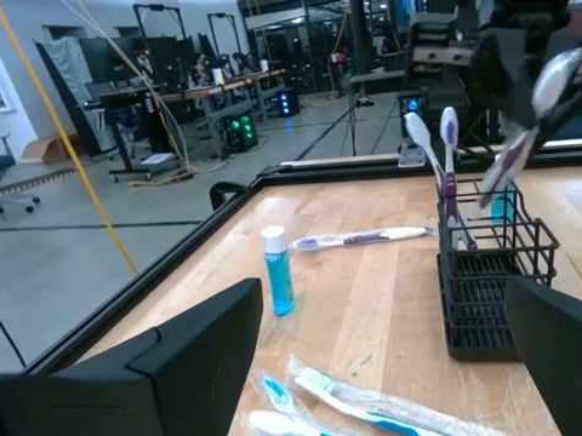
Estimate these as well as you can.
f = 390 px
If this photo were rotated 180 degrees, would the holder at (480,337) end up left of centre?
Yes
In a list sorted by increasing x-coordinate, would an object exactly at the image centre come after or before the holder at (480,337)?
Before
